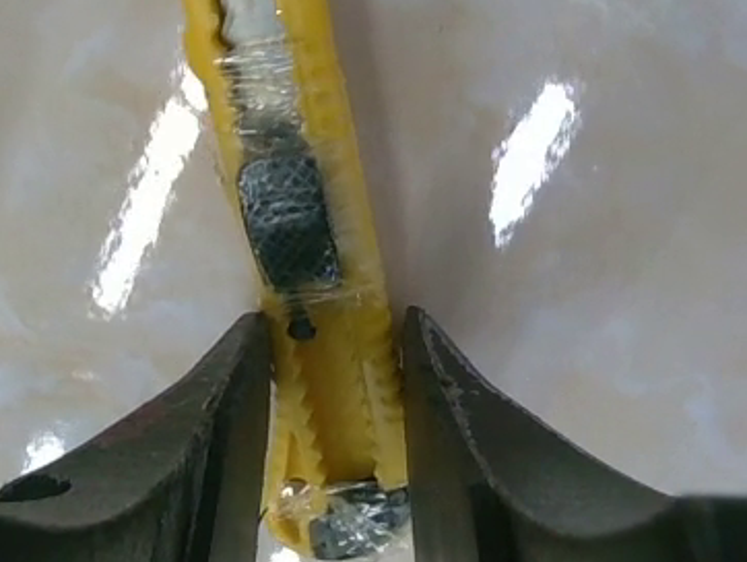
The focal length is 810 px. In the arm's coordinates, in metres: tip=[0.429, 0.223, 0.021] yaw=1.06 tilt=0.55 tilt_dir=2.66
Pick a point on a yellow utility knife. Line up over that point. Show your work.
Yellow utility knife: at (261, 50)
Where the gripper would land: (338, 331)
Offset right in the picture ≈ -0.011 m
Offset up in the picture ≈ 0.052 m
Picture right, in the arm's axes = (cos(yaw), sin(yaw)) = (cos(1.06), sin(1.06)) = (0.489, 0.872)
Picture up, in the arm's axes = (-sin(yaw), cos(yaw)) = (-0.872, 0.489)
Move = offset right · picture right + offset up · picture up = -0.011 · (0.489, 0.872) + 0.052 · (-0.872, 0.489) = (-0.051, 0.016) m
New position = tip + move = (0.429, 0.223) + (-0.051, 0.016) = (0.378, 0.239) m
Distance to move = √((-0.051)² + 0.016²) = 0.053 m
Lined up before moving (within 0.02 m)? 0.053 ≥ 0.02, so no
